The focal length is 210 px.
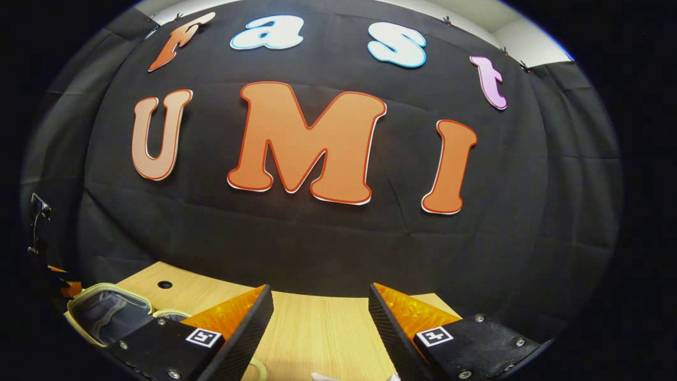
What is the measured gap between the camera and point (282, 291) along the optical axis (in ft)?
1.849

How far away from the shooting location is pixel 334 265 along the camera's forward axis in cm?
55.5

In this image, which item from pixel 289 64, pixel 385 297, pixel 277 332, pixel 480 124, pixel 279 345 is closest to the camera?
pixel 385 297

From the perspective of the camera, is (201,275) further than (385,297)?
Yes

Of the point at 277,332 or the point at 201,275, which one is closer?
the point at 277,332

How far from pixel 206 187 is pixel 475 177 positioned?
787mm

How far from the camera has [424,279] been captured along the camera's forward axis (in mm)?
613

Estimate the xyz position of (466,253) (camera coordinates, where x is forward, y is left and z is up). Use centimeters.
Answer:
(60.6, -47.4, -25.2)

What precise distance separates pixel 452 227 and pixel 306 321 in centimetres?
54.2

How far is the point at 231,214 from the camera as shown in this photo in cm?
48.0

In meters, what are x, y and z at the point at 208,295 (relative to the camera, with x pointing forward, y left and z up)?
(0.440, 0.379, -0.355)

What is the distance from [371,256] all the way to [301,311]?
0.280m

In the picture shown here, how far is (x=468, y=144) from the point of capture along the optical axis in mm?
516

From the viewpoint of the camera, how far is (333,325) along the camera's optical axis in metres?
0.448

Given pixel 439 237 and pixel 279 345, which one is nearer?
pixel 279 345

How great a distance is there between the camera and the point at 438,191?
0.537 metres

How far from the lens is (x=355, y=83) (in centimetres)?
45.8

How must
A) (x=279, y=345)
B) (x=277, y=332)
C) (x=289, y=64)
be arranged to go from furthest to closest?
(x=289, y=64) > (x=277, y=332) > (x=279, y=345)

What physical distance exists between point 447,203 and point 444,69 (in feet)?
1.553

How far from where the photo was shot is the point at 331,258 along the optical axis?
1.796 ft

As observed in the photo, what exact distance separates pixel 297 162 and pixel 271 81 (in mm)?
257

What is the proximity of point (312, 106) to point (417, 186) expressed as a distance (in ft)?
1.177

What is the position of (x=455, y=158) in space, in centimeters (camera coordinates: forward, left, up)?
(52.1, -34.4, 10.7)
